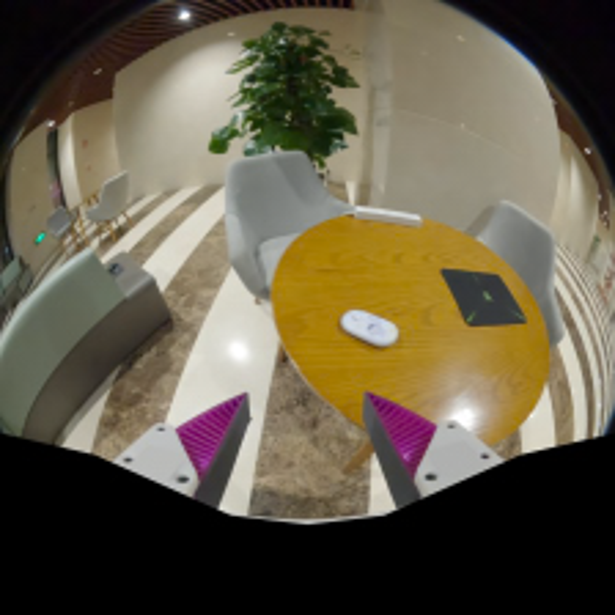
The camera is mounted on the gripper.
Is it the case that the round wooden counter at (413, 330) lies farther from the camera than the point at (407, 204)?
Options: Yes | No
No
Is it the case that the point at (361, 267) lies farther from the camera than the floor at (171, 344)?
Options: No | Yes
No
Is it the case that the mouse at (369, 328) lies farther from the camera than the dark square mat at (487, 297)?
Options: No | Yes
No
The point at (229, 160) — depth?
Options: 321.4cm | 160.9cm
321.4cm
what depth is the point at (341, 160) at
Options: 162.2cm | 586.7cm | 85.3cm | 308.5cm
308.5cm
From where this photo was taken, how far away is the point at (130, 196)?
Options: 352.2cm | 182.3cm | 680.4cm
352.2cm
